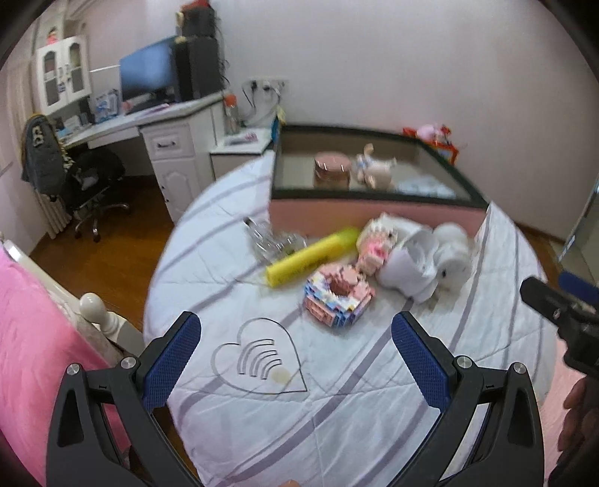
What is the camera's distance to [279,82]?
1.13 metres

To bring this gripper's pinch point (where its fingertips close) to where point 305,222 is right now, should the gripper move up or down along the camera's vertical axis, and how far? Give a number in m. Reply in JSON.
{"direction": "up", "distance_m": 0.059}

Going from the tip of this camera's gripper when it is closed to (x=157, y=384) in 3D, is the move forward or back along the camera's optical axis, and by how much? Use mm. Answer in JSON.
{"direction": "back", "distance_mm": 70}

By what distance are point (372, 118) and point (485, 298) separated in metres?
1.36

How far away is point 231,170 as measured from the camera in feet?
3.94

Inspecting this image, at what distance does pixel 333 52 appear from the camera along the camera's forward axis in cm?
96.1

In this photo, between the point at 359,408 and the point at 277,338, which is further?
the point at 277,338

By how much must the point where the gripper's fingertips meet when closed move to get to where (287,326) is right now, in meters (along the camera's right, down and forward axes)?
(-0.005, 0.027, 0.042)

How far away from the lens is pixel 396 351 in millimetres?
155

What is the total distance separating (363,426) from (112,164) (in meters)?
1.91

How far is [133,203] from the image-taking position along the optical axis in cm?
155.4

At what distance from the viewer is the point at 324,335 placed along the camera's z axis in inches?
6.57

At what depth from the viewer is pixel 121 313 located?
896 millimetres

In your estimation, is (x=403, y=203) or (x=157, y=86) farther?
(x=157, y=86)

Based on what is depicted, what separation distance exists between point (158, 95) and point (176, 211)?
85.7cm

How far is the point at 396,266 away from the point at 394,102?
4.570 feet

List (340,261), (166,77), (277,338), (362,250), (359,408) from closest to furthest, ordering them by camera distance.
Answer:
(359,408) < (277,338) < (362,250) < (340,261) < (166,77)

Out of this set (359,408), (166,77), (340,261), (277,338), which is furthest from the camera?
(166,77)

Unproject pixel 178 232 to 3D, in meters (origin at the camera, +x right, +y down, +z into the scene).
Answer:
(-0.139, -0.017, 0.253)

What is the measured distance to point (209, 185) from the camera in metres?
1.22

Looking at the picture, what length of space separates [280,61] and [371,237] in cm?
138.0

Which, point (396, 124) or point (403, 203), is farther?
point (396, 124)

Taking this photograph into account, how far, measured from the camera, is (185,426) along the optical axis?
0.12 m

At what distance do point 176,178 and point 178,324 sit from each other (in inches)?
48.32

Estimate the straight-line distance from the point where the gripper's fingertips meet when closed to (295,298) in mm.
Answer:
62

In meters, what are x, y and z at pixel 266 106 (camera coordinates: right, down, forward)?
(-0.172, -0.874, 1.247)

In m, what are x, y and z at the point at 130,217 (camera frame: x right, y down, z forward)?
(-1.242, -0.221, 1.424)
